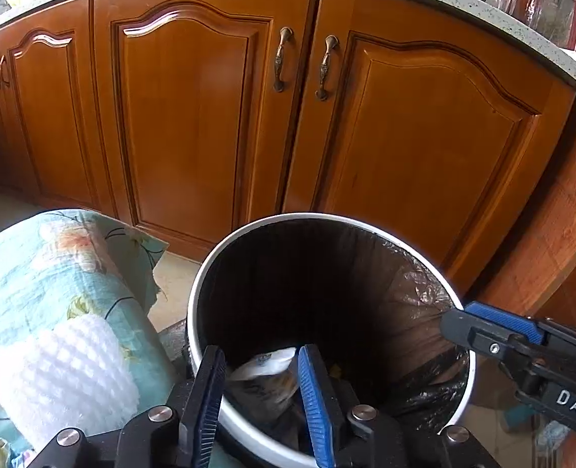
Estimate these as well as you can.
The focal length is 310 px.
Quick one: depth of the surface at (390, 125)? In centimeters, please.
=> 46
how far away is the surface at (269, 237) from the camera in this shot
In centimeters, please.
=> 24
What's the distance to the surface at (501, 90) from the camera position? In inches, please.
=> 14
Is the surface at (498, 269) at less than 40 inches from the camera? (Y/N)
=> Y
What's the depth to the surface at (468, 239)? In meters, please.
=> 0.54
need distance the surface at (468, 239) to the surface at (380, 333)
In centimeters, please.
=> 39
